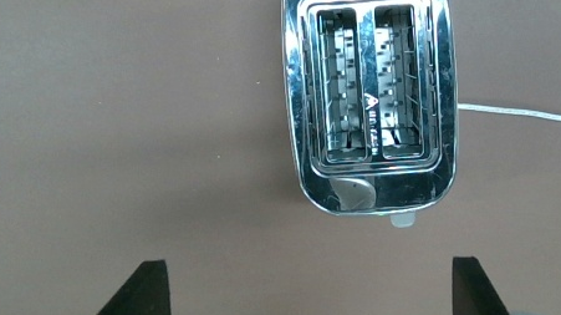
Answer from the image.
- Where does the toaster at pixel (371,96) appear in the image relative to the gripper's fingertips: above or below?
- Above.
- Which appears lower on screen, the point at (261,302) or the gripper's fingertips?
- The point at (261,302).
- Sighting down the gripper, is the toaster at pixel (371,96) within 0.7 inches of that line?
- No.
